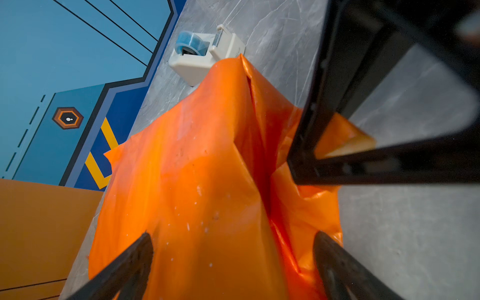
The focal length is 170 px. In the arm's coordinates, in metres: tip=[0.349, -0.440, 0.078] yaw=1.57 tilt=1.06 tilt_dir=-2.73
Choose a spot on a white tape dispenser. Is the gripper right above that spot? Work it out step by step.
White tape dispenser: pixel (200, 49)
Where the gripper would land: (277, 239)
Offset right in the image ≈ -0.068 m
Offset up in the image ≈ 0.227 m
Image right, in the arm's axes = (cos(yaw), sin(yaw)) = (cos(1.57), sin(1.57)) = (0.001, 1.000)
Image up, in the arm's axes = (-sin(yaw), cos(yaw)) = (-1.000, 0.001)
Move = offset right * image right + offset up * image up = -0.068 * (0.001, 1.000) + 0.227 * (-1.000, 0.001) = (-0.227, -0.068) m
New position = tip + move = (0.349, -0.440) + (-0.227, -0.068) = (0.122, -0.508) m
Length of the move = sqrt((-0.227)^2 + (-0.068)^2) = 0.237 m
Lined up (within 0.02 m)? 0.237 >= 0.02, so no
